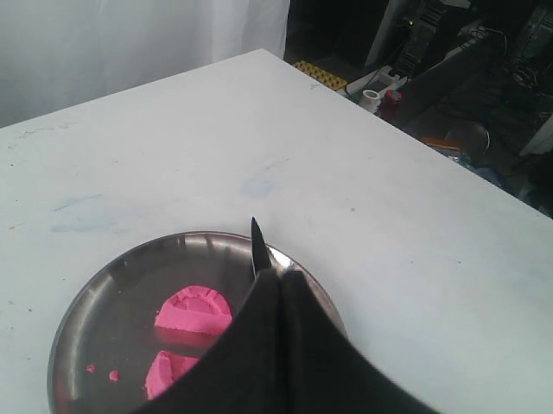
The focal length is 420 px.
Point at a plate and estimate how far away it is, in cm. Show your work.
Pixel: (106, 332)
Edges: (49, 397), (243, 236)
Size in the image = √((243 - 49)² + (397 - 236)²) = 252 px
True size ≈ 23.5 cm
Distance = focal length × true size / size in the image = 420 × 23.5 / 252 = 39.2 cm
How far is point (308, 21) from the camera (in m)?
2.898
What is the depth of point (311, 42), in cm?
287.5
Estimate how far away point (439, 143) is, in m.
2.150
